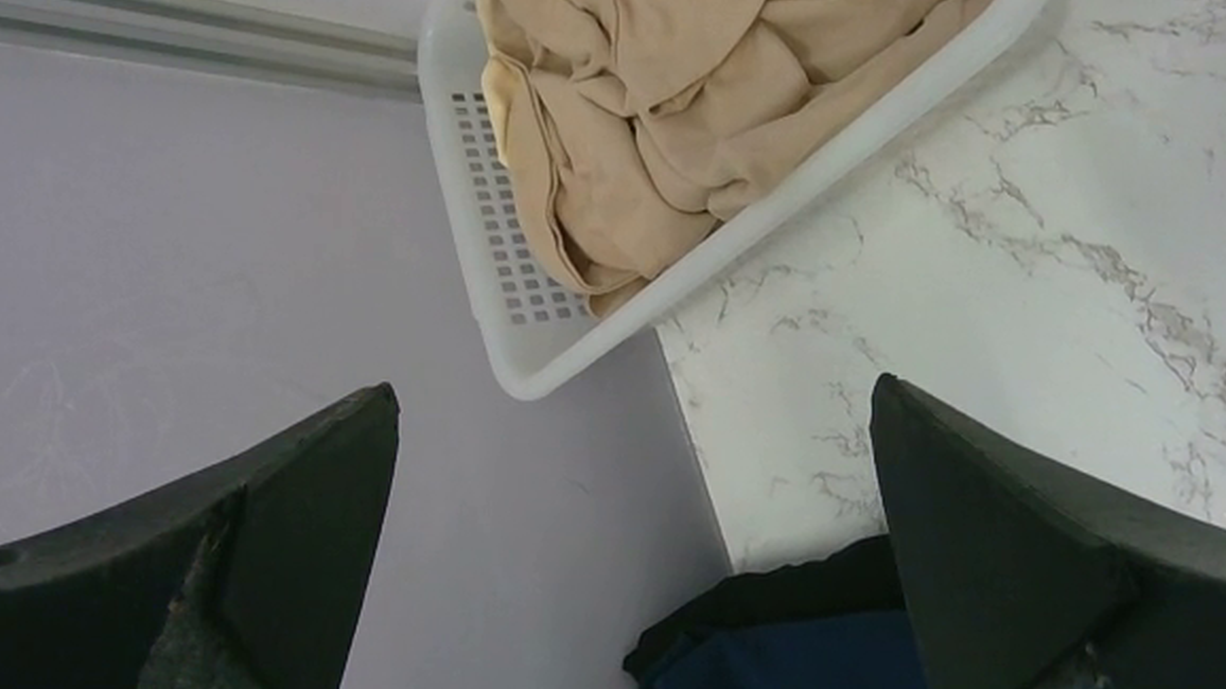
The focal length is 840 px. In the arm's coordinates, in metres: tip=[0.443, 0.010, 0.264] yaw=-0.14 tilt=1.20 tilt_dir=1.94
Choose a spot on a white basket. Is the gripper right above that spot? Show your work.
White basket: pixel (539, 336)
Spot straight below the gripper: (1161, 375)
Offset right in the image ≈ -0.285 m
Offset up in the image ≈ 0.020 m
Image right, in the arm's axes = (cos(yaw), sin(yaw)) = (cos(-0.14), sin(-0.14)) = (0.990, -0.140)
Image up, in the arm's axes = (-sin(yaw), cos(yaw)) = (0.140, 0.990)
Move = offset right * image right + offset up * image up = -0.285 * (0.990, -0.140) + 0.020 * (0.140, 0.990) = (-0.279, 0.060) m
New position = tip + move = (0.443, 0.010) + (-0.279, 0.060) = (0.164, 0.070) m
Distance to move = sqrt((-0.279)^2 + 0.060^2) = 0.285 m
Lined up (within 0.02 m)? 0.285 >= 0.02, so no
